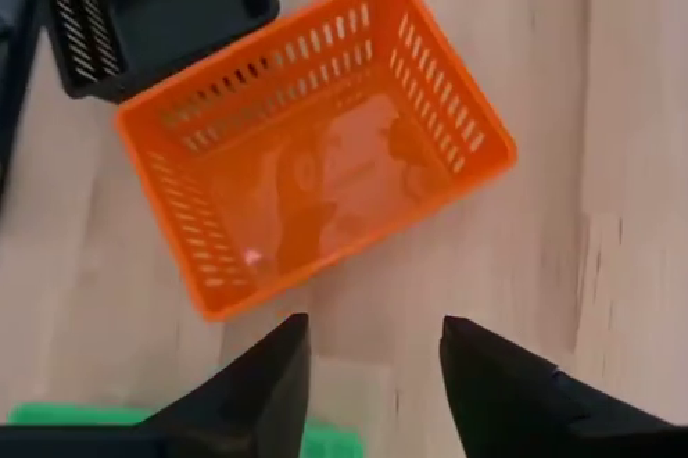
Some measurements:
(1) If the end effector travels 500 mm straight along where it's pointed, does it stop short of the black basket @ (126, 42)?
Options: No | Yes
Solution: No
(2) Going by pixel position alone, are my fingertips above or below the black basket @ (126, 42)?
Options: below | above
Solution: below
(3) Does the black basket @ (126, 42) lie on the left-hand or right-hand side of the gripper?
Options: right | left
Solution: left
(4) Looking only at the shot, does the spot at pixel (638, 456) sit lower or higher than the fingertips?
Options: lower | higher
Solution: lower
